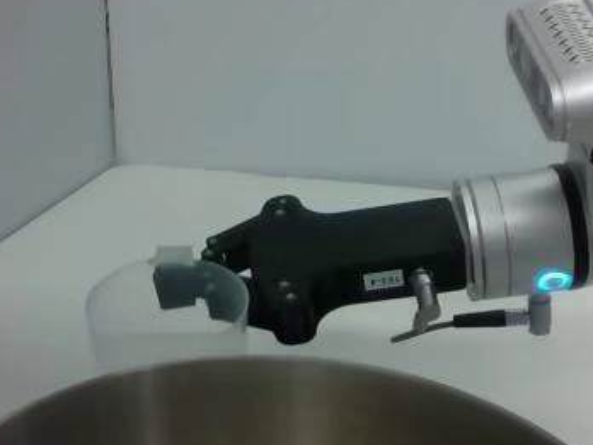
how far apart pixel <573, 403> and the pale wall near <341, 12>
A rough figure will do. 0.39 m
Can you tell if pixel <561, 43> is more than 0.2 m away from the camera? (yes/no) yes
Could you estimate how far the pale wall near <341, 12> is from the camera? A rough figure will do. 0.82 m
Camera-to-pixel <36, 82> range? A rough figure will do. 0.76 m
